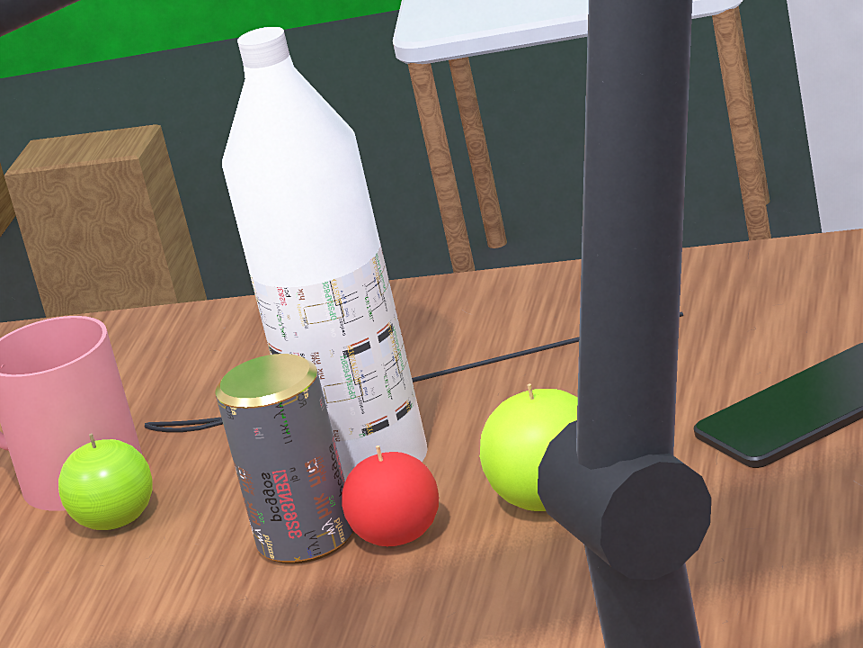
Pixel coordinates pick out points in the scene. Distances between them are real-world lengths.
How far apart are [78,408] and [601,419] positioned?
1.896 feet

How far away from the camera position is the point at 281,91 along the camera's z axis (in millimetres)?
1653

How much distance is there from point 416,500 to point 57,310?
5.995ft

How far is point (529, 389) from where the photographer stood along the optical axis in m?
1.652

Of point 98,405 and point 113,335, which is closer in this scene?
point 98,405

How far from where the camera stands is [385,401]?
1.730m

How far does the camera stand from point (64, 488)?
1.751 meters

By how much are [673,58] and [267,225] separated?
1.594 feet

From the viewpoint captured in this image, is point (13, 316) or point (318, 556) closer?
point (318, 556)

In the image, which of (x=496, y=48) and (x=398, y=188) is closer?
(x=496, y=48)

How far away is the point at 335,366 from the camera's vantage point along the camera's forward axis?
67.27 inches

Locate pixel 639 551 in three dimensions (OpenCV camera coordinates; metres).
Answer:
(0.104, 0.114, 1.311)

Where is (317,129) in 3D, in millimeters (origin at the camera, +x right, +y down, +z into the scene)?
(-72, -123, 1658)

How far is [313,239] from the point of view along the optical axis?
1670mm

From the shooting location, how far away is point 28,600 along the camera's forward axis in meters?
1.709

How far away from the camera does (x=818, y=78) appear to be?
3002 mm

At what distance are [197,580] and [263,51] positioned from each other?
0.341 meters
